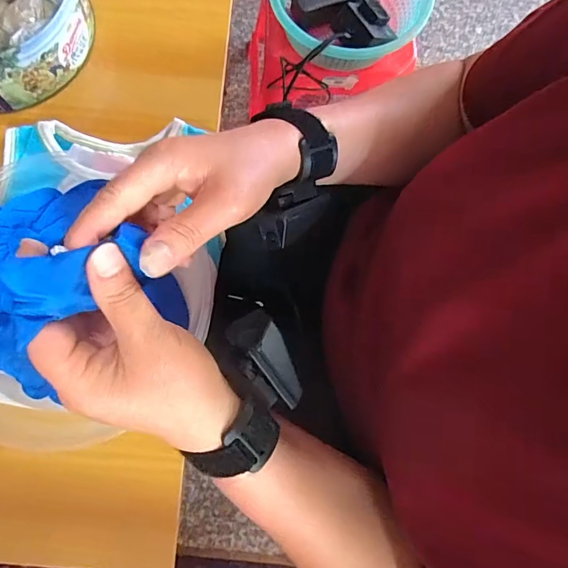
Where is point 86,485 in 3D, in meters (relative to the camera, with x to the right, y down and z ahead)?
(-0.163, 0.161, 0.374)

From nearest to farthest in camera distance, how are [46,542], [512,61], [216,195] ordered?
[216,195]
[512,61]
[46,542]

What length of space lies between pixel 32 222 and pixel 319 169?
24.7cm

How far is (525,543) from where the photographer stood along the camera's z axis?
0.22 metres

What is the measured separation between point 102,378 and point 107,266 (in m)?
0.06

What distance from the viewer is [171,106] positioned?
42.4 centimetres

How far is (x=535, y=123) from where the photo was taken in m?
0.23

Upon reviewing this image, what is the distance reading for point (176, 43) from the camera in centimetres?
43.2

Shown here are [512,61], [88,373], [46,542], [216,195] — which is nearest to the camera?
[88,373]

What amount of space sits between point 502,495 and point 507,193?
144mm

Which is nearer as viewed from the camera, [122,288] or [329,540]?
[122,288]

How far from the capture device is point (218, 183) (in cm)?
25.2

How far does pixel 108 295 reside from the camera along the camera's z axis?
0.23 metres

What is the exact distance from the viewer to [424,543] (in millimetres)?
272

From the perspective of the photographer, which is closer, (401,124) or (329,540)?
(329,540)

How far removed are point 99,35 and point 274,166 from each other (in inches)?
11.51

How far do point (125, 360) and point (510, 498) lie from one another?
0.19 metres

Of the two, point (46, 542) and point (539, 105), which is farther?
point (46, 542)

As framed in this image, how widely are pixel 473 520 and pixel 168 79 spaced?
425 mm

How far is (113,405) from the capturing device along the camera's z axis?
23.1cm

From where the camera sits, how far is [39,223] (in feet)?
1.20

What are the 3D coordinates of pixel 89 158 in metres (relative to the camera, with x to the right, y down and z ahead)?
(-0.184, -0.119, 0.397)

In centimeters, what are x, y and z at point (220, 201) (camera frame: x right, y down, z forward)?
(-3.7, -4.9, 25.1)
